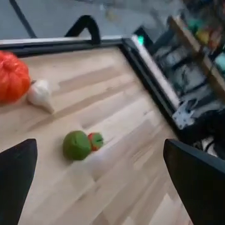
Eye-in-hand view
> How far is the green ball near <76, 145> in front of your fingers, counting only the gripper's forward direction?
(1) 196 mm
(2) 480 mm
(3) 307 mm
(1) 196 mm
> Robot, is the orange-red pumpkin near <2, 76> under 600 mm from your finger tips?
(1) No
(2) Yes
(2) Yes
> State whether the green ball near <76, 145> appears left or right of the gripper.
(1) left
(2) right
(1) left
